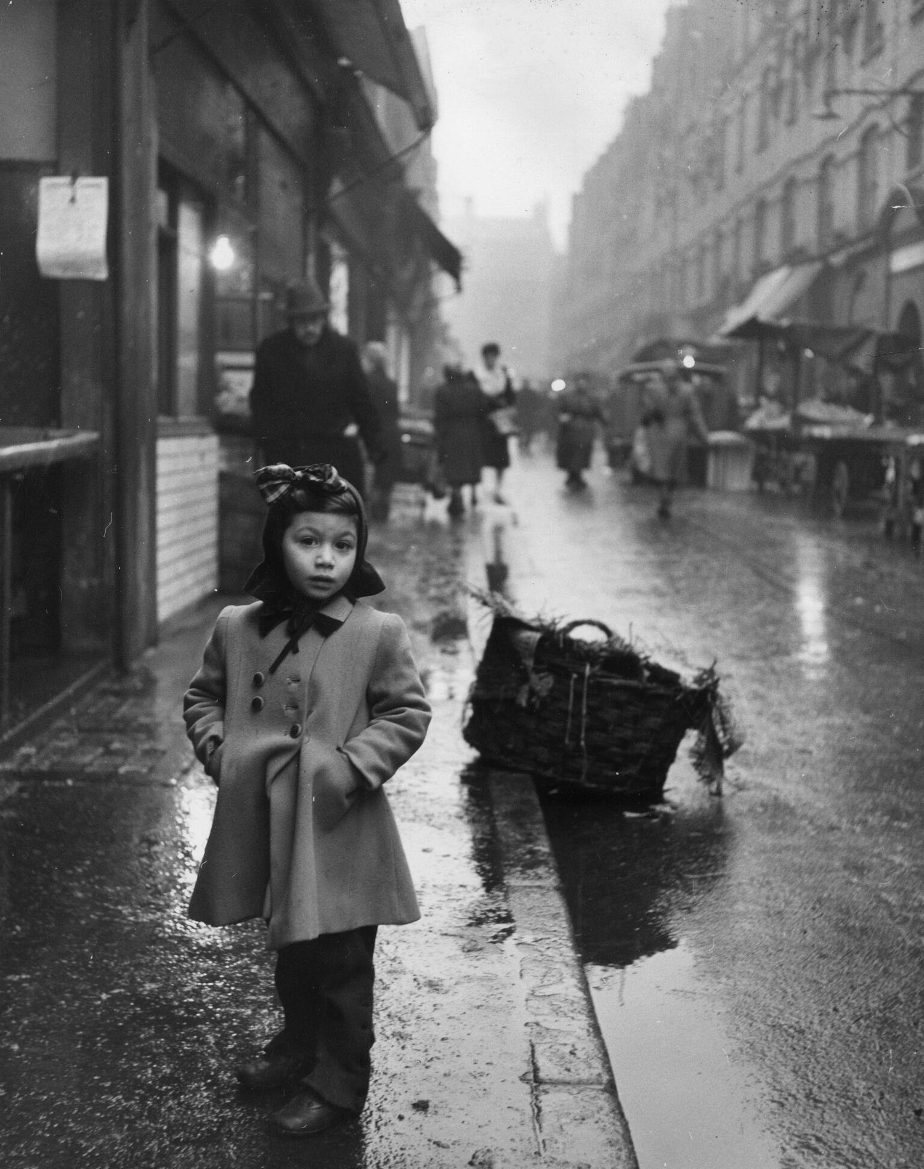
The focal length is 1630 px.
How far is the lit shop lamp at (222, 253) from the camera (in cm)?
1131.2
